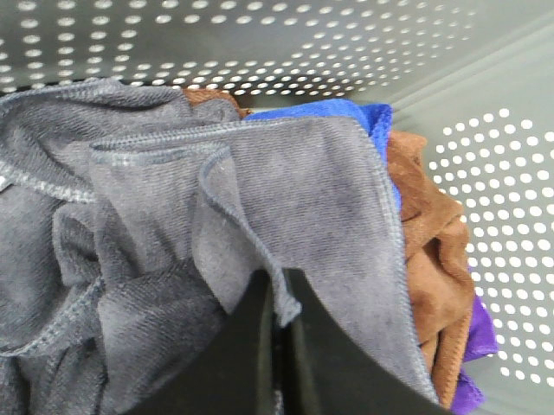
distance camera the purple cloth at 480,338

approx. 28.0 cm

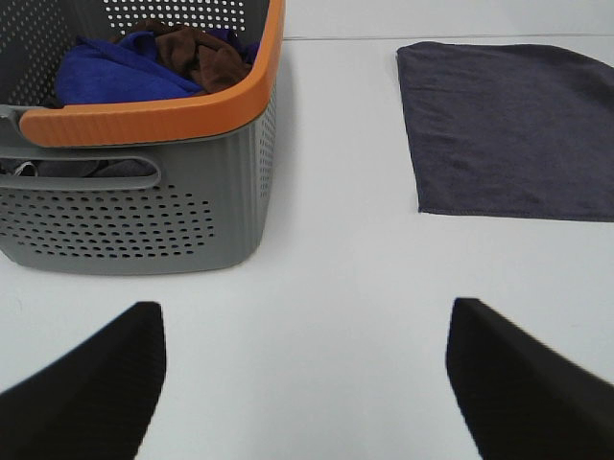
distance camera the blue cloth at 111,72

approx. 51.0 cm

